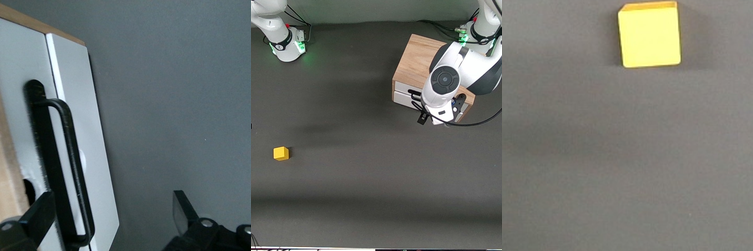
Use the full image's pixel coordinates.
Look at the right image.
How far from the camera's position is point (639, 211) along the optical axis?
52.8cm

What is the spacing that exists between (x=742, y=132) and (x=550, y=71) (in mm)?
202

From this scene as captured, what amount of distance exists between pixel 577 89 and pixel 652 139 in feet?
0.300

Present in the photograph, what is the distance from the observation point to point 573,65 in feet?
1.568

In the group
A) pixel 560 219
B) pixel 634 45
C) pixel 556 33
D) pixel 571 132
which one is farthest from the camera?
pixel 560 219

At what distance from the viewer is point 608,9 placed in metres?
0.455

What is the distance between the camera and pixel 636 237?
1.773 feet

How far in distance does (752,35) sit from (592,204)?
0.243m

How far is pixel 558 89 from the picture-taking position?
0.488 m

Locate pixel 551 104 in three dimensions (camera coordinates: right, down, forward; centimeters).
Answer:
(-7.7, -2.2, 49.4)

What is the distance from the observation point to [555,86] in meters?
0.487

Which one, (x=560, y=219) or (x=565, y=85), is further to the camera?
(x=560, y=219)

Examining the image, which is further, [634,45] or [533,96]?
[533,96]

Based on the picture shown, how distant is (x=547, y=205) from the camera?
535mm

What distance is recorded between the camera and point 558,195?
530mm

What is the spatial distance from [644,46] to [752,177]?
0.622 feet

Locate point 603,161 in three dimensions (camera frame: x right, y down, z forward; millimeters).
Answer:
(-25, 37, 512)
